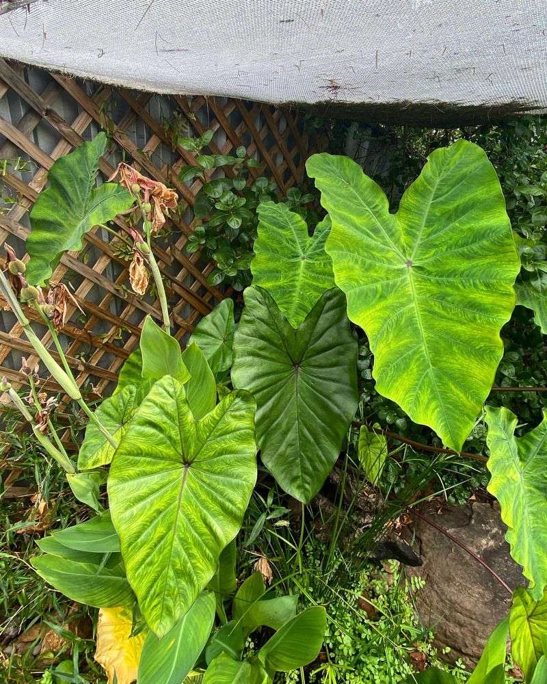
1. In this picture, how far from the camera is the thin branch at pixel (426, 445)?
129.9 cm
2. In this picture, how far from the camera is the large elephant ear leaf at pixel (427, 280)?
100.1 cm
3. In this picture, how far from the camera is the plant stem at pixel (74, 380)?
94.1 cm
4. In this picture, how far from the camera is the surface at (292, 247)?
131.5 cm
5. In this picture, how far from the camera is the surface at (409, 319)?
95.0 cm
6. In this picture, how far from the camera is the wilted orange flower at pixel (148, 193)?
94.6 cm
